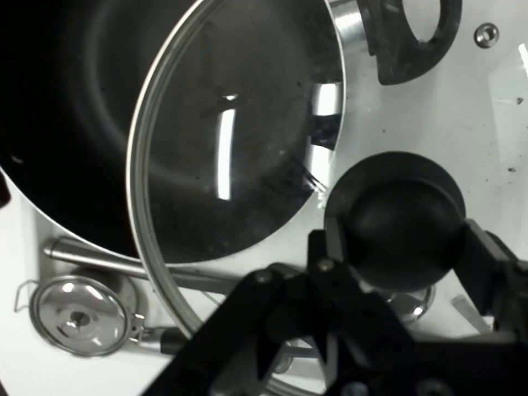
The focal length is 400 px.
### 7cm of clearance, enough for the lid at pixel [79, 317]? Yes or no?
no

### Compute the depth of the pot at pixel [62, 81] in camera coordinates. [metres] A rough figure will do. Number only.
0.36

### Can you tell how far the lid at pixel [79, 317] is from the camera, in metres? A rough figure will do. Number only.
0.45

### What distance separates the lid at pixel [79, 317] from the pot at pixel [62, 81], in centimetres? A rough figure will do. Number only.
26

